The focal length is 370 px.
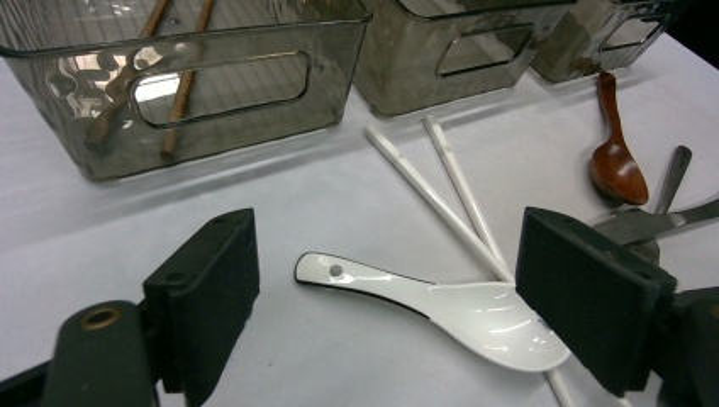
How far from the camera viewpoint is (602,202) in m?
0.263

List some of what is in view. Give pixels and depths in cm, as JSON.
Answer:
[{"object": "bins", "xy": [211, 94], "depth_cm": 23.3}, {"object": "white spoon", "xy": [450, 309], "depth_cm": 17.7}, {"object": "brown spoon", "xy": [619, 156], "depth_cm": 26.9}]

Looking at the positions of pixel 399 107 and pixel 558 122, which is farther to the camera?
pixel 558 122

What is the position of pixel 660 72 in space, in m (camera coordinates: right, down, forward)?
(0.329, -0.145, 0.399)

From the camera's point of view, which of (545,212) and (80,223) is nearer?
(545,212)

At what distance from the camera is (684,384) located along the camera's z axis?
0.191 feet

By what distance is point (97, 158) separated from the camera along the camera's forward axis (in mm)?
172

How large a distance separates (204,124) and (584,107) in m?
0.316

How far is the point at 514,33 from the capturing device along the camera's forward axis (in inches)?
10.14

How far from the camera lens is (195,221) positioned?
0.187 m

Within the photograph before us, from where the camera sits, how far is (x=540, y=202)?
0.815 feet

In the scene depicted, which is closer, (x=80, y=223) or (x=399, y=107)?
(x=80, y=223)

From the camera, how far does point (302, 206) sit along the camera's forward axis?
0.206 m

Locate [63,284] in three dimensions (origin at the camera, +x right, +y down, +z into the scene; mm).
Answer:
(-127, 34, 157)

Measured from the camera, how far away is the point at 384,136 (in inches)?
9.88

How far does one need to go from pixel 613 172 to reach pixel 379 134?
0.169 metres

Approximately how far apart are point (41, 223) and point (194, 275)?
6.13 inches
